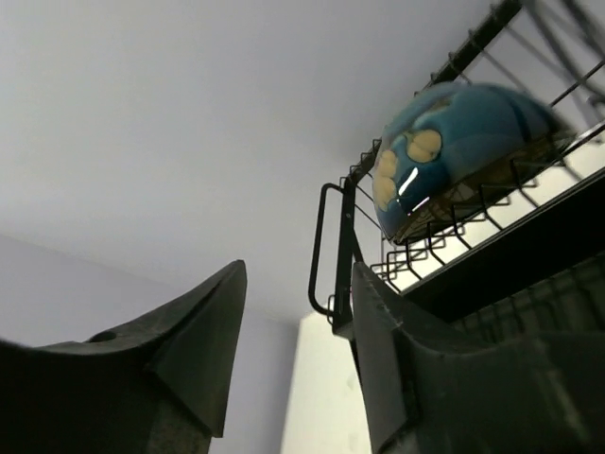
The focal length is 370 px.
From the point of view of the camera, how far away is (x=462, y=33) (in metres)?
0.31

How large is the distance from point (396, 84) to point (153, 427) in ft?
1.16

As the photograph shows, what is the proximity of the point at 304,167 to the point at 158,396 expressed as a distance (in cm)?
41.0

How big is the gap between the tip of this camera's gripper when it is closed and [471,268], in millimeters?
132

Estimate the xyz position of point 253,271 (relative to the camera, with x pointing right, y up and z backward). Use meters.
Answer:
(-0.107, -0.089, -0.707)

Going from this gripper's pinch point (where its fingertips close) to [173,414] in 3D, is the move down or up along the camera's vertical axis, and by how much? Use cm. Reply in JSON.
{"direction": "down", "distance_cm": 1.9}

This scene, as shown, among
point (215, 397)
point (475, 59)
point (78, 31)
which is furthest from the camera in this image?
point (78, 31)

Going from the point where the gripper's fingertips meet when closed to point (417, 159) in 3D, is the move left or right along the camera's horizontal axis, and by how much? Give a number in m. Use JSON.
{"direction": "right", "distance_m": 0.062}

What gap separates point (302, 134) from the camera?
421mm

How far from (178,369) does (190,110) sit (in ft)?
1.28

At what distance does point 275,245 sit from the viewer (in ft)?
2.03

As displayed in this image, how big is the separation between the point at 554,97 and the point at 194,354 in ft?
1.19

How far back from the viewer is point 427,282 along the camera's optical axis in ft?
0.80

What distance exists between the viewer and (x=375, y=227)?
1.748 feet

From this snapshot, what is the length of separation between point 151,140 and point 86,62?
0.11 metres

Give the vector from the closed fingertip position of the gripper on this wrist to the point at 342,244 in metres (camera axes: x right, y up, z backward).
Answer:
(0.040, -0.003, -0.252)

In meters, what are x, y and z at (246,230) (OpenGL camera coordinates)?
(-0.102, -0.008, -0.595)

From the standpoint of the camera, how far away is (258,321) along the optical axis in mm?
887

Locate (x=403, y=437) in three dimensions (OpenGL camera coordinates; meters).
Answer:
(0.018, -0.041, -0.072)

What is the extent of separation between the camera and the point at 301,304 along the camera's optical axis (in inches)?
31.30

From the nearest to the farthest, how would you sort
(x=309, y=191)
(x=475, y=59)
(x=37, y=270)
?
(x=475, y=59) → (x=309, y=191) → (x=37, y=270)

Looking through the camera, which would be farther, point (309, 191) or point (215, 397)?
point (309, 191)

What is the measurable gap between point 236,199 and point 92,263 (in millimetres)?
452

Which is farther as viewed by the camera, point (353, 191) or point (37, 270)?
point (37, 270)

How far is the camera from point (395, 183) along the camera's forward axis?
0.692 feet

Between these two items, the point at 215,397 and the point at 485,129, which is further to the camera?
the point at 485,129

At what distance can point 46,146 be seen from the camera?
48.5 cm
